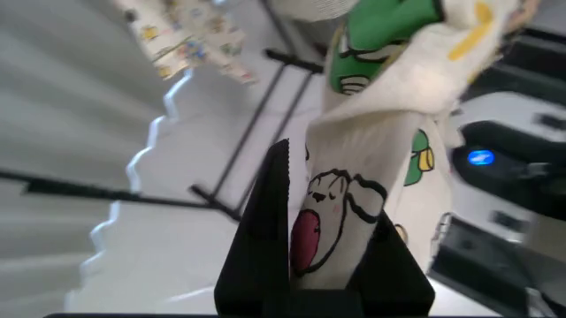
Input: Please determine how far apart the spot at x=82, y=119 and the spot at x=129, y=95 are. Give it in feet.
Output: roughly 0.7 feet
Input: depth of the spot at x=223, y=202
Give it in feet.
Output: About 4.2 feet from the camera.
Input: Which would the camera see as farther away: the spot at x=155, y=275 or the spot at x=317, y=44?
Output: That would be the spot at x=155, y=275.
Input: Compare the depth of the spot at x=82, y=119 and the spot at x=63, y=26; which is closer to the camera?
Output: The spot at x=63, y=26 is closer to the camera.
